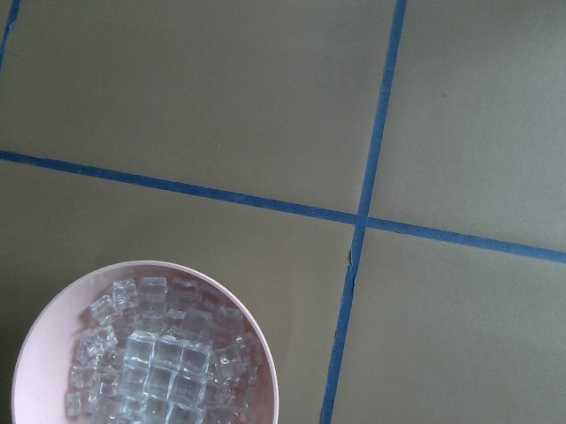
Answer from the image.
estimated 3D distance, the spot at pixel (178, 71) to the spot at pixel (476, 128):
30cm
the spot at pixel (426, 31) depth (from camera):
41cm
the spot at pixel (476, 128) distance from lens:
40cm
